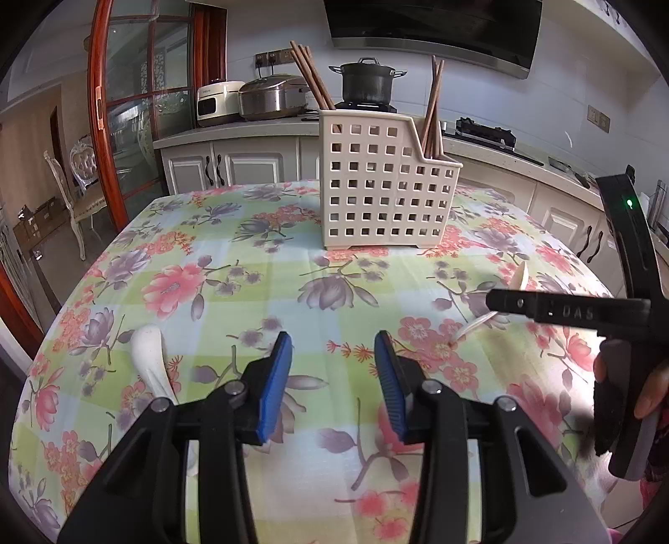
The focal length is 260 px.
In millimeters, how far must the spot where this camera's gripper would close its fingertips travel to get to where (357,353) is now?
59

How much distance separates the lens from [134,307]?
0.204m

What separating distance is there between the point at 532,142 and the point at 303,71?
1.268m

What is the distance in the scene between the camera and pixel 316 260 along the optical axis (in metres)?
0.271

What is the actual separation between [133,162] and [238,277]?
131.6 centimetres

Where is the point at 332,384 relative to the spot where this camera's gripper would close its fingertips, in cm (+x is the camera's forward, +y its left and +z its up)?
(3.1, 0.0, -3.8)

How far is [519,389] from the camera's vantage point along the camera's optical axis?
0.147 metres

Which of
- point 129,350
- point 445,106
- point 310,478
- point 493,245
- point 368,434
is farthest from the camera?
point 445,106

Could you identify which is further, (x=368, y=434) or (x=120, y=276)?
(x=120, y=276)

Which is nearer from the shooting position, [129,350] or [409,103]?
[129,350]

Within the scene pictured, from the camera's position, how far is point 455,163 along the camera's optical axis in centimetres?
22.6

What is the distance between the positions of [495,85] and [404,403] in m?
1.373

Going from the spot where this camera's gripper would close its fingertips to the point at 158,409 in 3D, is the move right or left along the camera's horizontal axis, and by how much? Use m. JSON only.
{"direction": "left", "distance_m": 0.056}

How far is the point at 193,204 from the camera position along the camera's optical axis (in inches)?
15.95

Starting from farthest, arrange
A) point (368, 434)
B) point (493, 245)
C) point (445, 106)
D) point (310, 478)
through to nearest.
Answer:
point (445, 106)
point (493, 245)
point (368, 434)
point (310, 478)

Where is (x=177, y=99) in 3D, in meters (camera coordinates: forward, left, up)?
(1.036, 0.913, 1.028)

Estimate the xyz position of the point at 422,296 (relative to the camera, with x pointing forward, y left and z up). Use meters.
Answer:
(0.230, -0.083, -0.020)

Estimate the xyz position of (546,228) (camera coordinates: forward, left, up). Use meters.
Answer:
(0.600, -0.677, 0.150)

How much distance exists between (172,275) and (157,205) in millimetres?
281

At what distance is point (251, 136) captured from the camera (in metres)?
0.751

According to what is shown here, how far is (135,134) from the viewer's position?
0.884m

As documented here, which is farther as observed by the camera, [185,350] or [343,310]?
[343,310]

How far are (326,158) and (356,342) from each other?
162 mm

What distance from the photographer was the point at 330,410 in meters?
0.147

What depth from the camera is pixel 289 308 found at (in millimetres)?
217

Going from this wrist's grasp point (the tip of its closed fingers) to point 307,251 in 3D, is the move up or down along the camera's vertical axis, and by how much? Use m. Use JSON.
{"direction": "up", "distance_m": 0.061}

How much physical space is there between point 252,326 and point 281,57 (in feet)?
4.839
